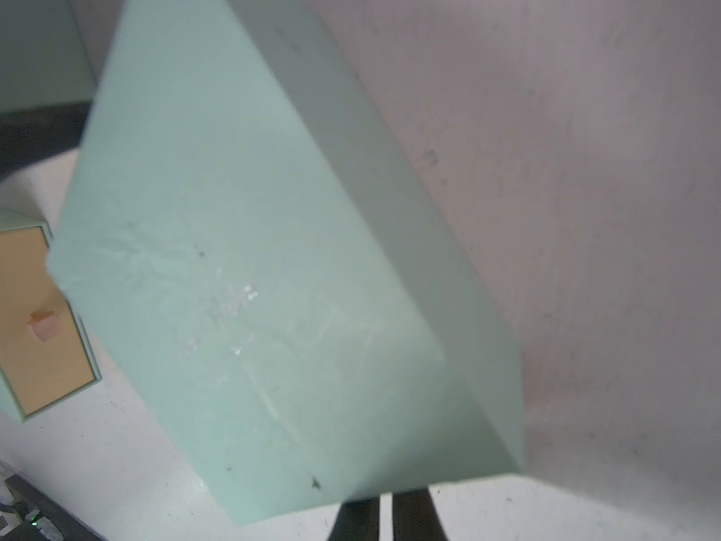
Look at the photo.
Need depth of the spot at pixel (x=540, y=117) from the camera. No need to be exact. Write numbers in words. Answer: Sixty-two millimetres.
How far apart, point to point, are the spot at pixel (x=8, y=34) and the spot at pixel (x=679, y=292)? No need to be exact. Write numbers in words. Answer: One hundred seventy-three millimetres.
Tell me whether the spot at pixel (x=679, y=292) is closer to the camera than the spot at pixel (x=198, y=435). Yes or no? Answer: Yes.
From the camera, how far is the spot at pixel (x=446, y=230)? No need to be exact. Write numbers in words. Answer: Seventy-four millimetres.
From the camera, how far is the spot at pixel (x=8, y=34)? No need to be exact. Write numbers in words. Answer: Eighty-two millimetres.
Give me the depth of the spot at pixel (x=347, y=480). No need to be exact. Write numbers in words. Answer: Sixty-eight millimetres.
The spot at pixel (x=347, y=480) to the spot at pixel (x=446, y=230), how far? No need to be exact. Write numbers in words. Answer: Fifty-nine millimetres.
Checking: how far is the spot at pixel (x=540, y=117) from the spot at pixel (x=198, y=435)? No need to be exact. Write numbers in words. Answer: One hundred twelve millimetres.
